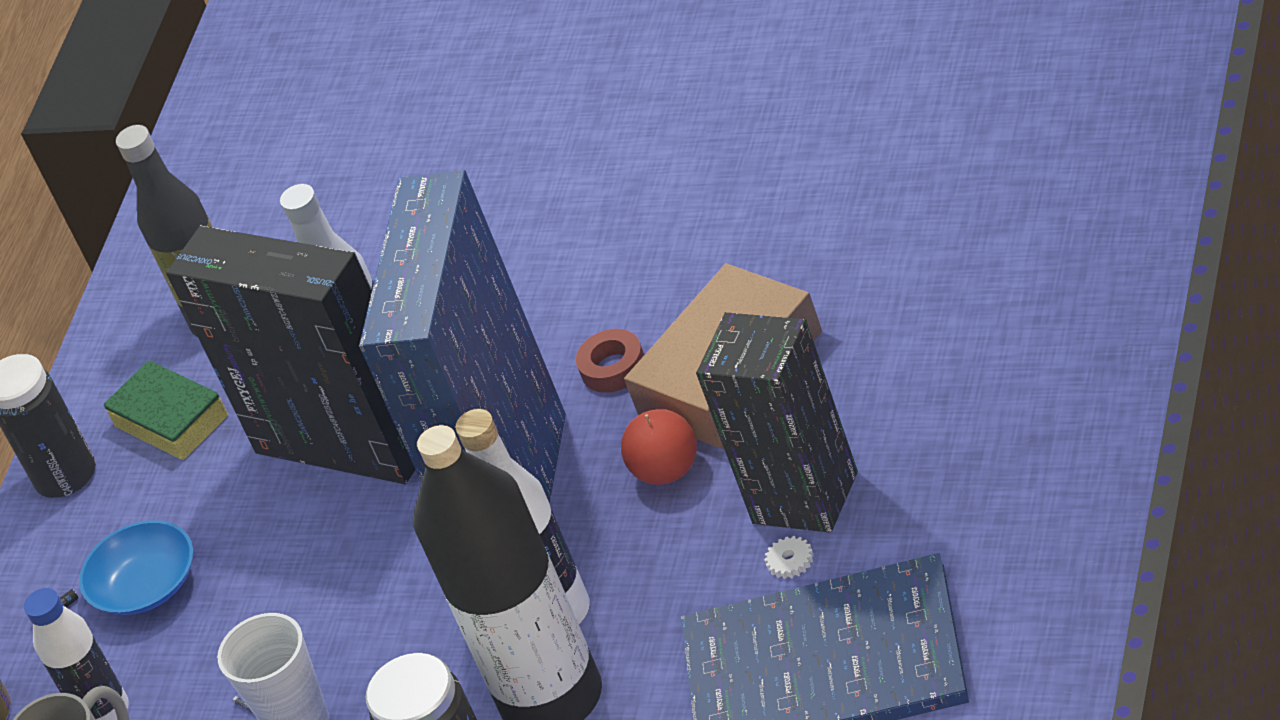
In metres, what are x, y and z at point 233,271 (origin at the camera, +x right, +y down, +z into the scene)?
(-0.343, -0.075, 3.336)

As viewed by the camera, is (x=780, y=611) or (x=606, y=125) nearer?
(x=780, y=611)

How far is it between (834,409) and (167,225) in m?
0.674

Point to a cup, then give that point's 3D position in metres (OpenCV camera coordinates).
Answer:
(272, 669), at (-0.304, 0.256, 3.262)

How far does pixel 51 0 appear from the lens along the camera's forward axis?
551.8 centimetres

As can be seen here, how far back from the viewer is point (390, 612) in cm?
333.7

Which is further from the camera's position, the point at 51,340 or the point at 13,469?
the point at 51,340

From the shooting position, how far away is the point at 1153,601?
273.7 cm

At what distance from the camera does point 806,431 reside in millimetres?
3198

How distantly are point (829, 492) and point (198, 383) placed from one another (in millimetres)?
639

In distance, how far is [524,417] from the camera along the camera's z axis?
333.0 centimetres

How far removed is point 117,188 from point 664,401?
4.498 feet

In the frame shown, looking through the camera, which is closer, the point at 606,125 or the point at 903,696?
the point at 903,696

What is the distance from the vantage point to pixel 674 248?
3.557 metres

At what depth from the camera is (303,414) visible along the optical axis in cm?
342.9

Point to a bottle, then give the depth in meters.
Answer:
[70,651], 3.265 meters

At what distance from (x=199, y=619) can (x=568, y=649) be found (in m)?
0.403

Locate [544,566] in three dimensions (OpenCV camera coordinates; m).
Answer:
(-0.075, 0.162, 3.098)

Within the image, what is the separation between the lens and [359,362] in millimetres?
3344
